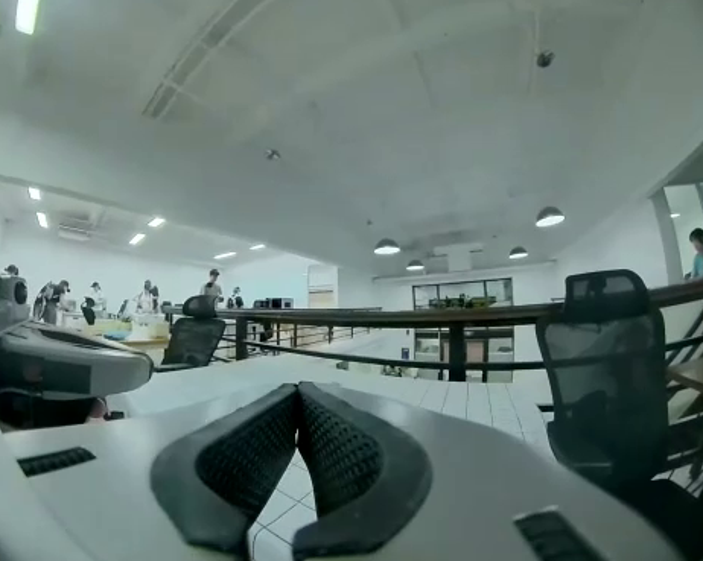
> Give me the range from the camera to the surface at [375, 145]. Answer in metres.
About 3.311 m from the camera.
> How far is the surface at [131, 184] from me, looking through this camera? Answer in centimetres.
181.5 cm or so.
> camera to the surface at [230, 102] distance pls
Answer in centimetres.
It's roughly 215.4 cm from the lens.
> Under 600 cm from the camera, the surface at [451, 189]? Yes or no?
Yes.
